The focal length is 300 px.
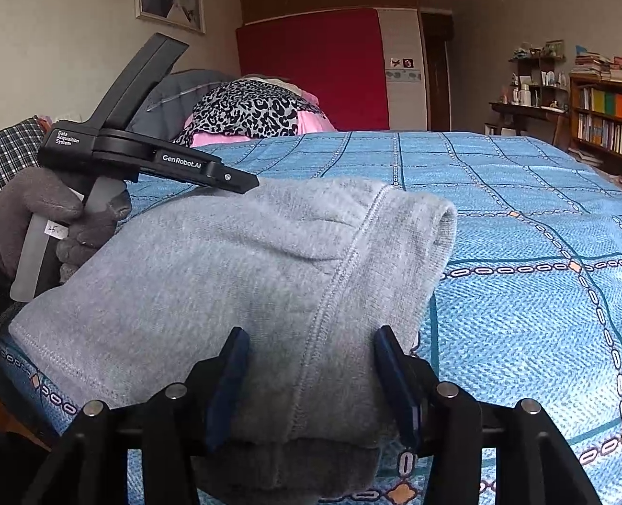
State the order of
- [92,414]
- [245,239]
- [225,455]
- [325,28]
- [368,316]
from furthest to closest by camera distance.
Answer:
1. [325,28]
2. [245,239]
3. [368,316]
4. [225,455]
5. [92,414]

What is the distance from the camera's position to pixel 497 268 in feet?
0.540

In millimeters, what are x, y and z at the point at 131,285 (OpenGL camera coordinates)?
(-92, -16, -130)

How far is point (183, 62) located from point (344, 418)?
2.789 metres

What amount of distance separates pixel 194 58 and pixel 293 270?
2938mm

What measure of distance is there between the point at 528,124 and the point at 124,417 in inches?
153.08

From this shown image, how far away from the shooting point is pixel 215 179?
187 mm

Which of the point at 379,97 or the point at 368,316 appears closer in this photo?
the point at 368,316

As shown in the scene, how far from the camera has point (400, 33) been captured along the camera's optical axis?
2928 millimetres

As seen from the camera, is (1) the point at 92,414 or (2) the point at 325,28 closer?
(1) the point at 92,414

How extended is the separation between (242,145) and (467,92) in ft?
15.330

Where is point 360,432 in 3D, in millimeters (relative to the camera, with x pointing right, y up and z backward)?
(17, -62, -87)

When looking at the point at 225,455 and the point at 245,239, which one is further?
the point at 245,239

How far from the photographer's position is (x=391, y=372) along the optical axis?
0.283 ft

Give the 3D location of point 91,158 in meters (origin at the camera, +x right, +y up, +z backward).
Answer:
(-0.132, 0.058, -0.135)

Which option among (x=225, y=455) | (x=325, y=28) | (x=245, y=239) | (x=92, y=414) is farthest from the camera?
(x=325, y=28)

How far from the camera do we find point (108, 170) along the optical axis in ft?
0.501

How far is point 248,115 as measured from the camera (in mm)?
1149

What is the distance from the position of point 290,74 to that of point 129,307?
3.815m

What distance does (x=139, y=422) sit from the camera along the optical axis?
60 millimetres

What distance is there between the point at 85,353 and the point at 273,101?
4.143ft

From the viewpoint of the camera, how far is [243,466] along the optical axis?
80mm

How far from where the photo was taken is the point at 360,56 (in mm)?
2963
